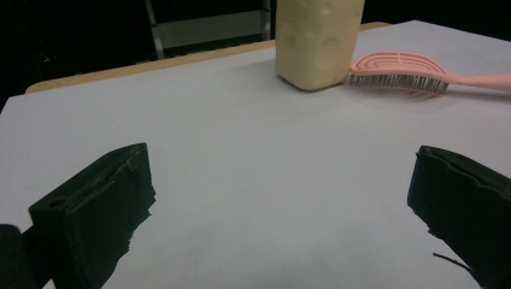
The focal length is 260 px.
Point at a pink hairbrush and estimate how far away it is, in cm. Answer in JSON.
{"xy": [386, 70], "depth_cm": 31.7}
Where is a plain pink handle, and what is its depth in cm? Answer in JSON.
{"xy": [494, 81], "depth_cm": 30.3}
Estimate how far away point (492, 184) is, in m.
0.063
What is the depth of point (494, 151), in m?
0.244
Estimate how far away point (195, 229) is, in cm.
18.2
